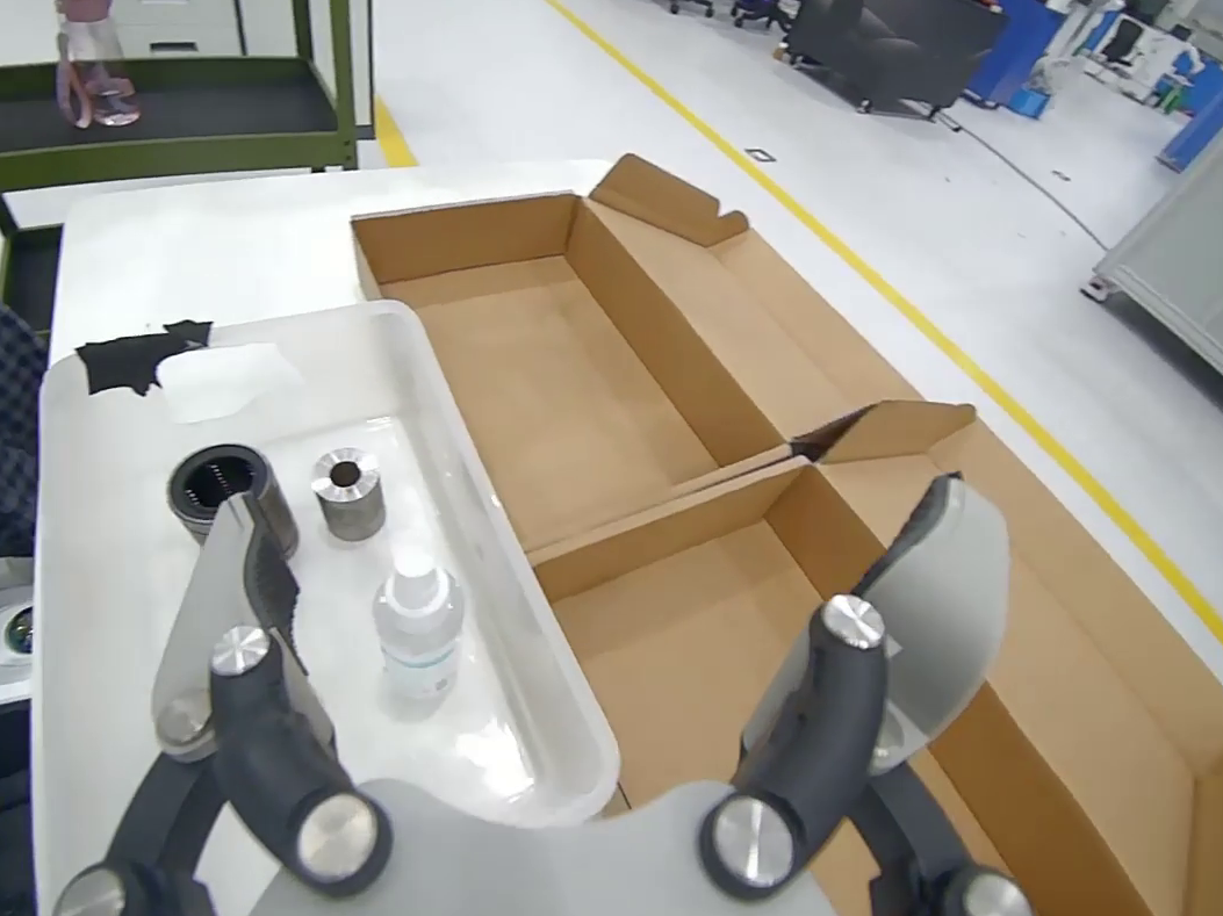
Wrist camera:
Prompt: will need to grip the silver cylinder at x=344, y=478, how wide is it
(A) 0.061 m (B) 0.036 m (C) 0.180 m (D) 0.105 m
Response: (B) 0.036 m

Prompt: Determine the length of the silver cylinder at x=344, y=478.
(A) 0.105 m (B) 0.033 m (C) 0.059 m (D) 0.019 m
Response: (C) 0.059 m

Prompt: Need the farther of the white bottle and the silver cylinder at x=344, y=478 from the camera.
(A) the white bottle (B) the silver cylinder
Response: (B) the silver cylinder

